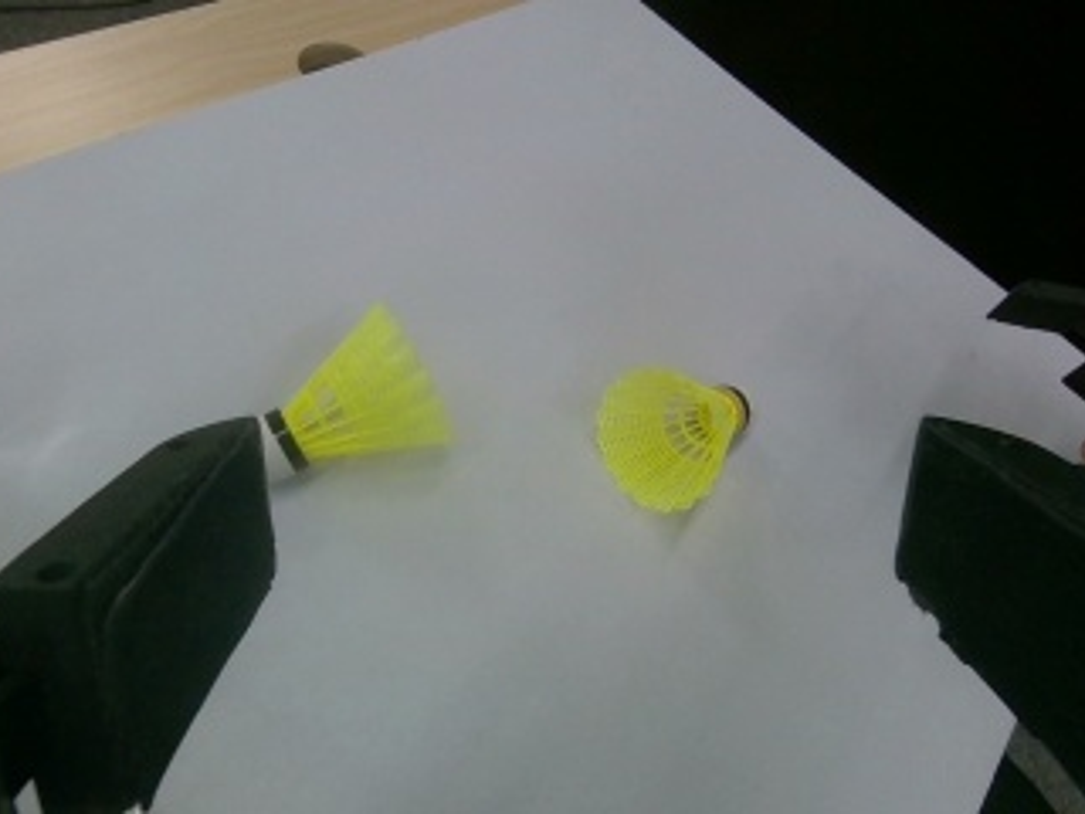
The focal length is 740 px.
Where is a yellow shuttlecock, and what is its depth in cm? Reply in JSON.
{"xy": [673, 418], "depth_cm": 34.7}
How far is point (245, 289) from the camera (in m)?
0.342
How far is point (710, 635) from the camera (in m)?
0.319
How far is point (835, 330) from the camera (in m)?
0.438
